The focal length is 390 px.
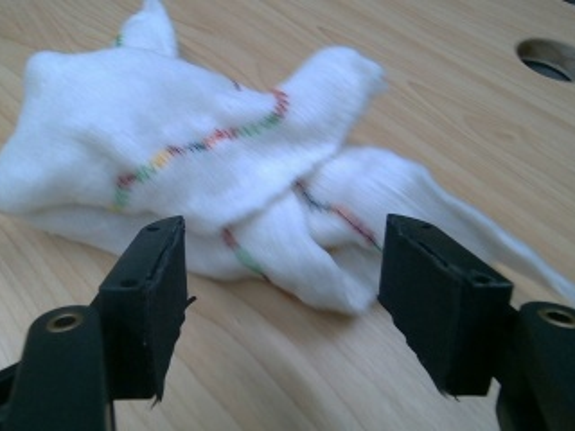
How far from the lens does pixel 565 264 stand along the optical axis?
18.1cm

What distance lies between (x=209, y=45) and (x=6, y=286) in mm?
182

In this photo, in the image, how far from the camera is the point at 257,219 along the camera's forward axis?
0.448 ft

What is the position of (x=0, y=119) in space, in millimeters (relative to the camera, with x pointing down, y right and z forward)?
(-51, -150, 191)

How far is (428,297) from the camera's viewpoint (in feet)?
0.27

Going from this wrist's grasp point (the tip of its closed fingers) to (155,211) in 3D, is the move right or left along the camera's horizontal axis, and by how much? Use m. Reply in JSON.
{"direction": "left", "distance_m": 0.041}

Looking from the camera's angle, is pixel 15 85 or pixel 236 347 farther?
pixel 15 85

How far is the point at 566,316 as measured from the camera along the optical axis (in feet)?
0.23

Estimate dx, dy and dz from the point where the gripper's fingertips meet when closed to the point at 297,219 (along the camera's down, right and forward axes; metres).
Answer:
(-0.005, 0.005, 0.023)

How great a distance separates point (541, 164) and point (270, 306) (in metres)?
0.17

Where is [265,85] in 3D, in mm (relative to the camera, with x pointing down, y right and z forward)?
(-77, -14, 229)

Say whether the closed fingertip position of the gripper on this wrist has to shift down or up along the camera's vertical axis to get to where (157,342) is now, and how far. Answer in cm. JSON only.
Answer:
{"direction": "down", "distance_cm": 1.7}

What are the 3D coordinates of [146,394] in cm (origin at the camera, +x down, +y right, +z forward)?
(3.2, -2.5, 6.8)

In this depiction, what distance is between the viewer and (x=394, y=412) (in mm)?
137

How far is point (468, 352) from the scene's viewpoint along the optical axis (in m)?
0.07

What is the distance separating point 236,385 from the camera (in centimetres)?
13.5

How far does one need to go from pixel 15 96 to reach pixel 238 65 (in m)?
0.13

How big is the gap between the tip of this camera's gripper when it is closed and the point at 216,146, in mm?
38

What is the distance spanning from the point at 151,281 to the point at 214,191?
66 mm

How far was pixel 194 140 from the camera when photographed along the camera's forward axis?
124mm

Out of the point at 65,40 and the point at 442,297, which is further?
the point at 65,40

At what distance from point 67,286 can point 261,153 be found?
0.303 feet

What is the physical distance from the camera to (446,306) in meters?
0.08

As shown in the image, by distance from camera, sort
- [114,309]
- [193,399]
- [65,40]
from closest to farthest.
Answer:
[114,309], [193,399], [65,40]

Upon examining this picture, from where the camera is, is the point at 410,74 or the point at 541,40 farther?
the point at 541,40

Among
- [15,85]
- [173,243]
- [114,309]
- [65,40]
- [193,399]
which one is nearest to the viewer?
[114,309]

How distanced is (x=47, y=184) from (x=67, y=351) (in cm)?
9.3
